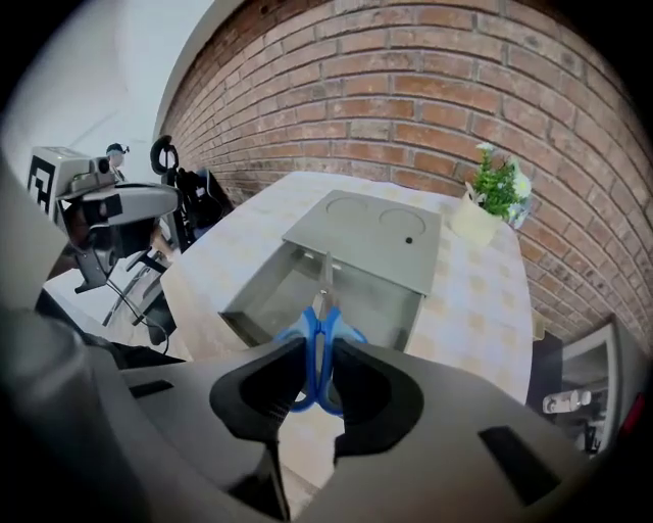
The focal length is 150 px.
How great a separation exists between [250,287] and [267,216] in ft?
0.790

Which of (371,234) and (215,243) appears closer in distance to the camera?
(371,234)

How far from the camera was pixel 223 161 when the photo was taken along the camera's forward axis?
0.772 metres

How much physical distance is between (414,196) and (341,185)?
0.705 ft

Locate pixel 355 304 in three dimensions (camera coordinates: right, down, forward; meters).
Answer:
(0.045, 0.060, 0.221)

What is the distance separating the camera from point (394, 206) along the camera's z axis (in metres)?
0.277

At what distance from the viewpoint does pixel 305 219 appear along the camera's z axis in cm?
29.1

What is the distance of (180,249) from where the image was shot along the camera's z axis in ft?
2.845

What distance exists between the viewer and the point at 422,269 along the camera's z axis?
0.190 m

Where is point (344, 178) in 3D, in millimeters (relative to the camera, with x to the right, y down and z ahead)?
(63, -279, 466)

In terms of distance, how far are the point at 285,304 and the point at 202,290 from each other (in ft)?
0.684

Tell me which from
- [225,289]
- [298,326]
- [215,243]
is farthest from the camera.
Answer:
[215,243]

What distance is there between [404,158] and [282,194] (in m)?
0.377

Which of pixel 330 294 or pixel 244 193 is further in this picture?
pixel 244 193

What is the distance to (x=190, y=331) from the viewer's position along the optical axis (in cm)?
23.3

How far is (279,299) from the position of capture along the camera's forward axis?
9.74 inches

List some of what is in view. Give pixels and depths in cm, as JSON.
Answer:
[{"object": "open grey box", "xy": [268, 291], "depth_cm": 25.9}]

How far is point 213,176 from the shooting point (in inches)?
38.18
